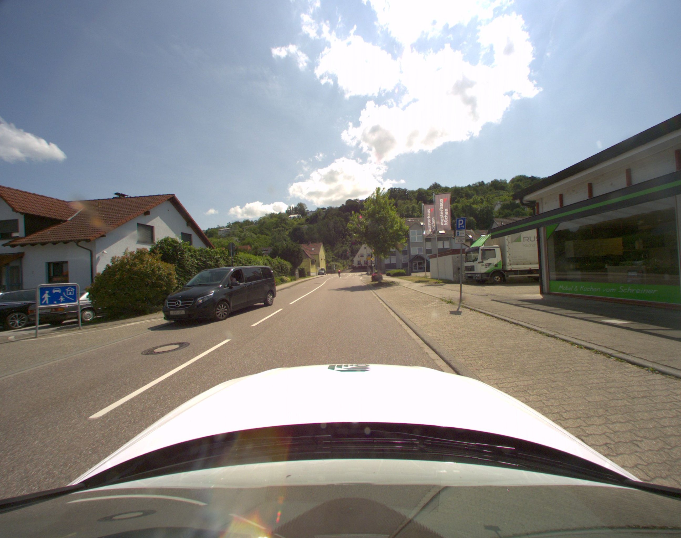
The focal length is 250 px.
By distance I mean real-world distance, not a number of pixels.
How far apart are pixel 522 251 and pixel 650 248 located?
679 centimetres

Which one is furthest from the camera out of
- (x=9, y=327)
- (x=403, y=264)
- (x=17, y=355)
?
(x=403, y=264)

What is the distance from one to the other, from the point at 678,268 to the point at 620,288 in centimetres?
156

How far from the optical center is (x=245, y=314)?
31.8 ft

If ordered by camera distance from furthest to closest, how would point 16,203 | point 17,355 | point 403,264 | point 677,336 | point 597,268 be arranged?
1. point 403,264
2. point 16,203
3. point 597,268
4. point 17,355
5. point 677,336

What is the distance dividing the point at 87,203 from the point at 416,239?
4931cm

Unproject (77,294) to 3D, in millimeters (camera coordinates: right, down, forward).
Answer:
(-9560, 957, 9109)

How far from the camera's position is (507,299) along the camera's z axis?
362 inches

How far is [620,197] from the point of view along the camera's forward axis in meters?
5.57

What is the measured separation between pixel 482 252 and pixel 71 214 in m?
28.0

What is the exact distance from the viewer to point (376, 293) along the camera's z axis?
15.3 metres

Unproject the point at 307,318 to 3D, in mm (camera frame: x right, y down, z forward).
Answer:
(-1183, 1571, 7953)

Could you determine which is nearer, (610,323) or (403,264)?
(610,323)

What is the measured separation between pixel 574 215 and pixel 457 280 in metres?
13.4

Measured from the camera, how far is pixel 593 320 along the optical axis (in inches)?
216

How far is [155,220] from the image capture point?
62.9ft

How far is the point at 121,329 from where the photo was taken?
826cm

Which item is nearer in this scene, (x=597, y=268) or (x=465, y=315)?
(x=465, y=315)

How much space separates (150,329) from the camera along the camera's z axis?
7.76m

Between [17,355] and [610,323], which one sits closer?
[610,323]

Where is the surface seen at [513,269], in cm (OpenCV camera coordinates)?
(1081, 11, 1634)

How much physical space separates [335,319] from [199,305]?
4399 mm

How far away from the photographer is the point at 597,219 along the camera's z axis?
8.29 metres
